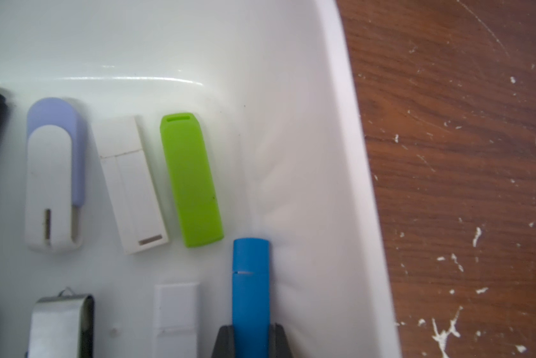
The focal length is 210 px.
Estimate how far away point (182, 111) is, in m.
0.106
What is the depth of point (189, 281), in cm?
9.8
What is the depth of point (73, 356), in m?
0.082
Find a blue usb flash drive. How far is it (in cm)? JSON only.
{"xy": [250, 291], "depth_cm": 8.6}
